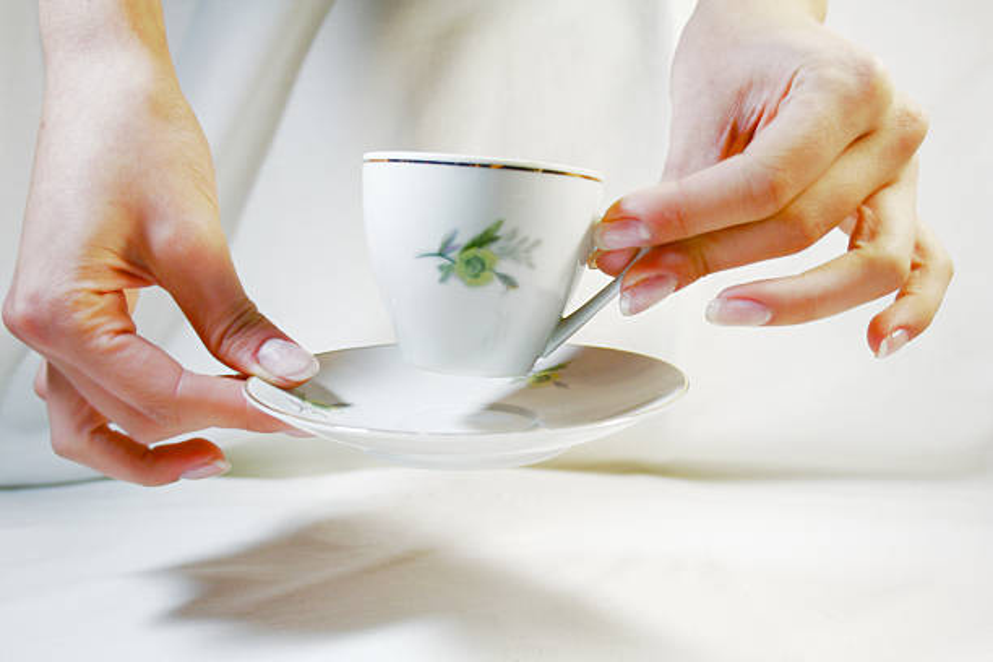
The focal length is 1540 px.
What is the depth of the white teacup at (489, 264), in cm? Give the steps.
Edge pixels: (375, 280), (619, 280)
Actual span: about 5.8 cm
Apparent span = 619 - 375 = 244 px
Depth = focal length * actual span / apparent span = 1540 * 5.8 / 244 = 36.6 cm
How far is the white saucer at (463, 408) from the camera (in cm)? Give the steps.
Edge pixels: (244, 388), (680, 394)
Actual span: about 11.0 cm
Apparent span = sqrt((680 - 244)^2 + (394 - 388)^2) = 436 px
Depth = focal length * actual span / apparent span = 1540 * 11.0 / 436 = 38.9 cm
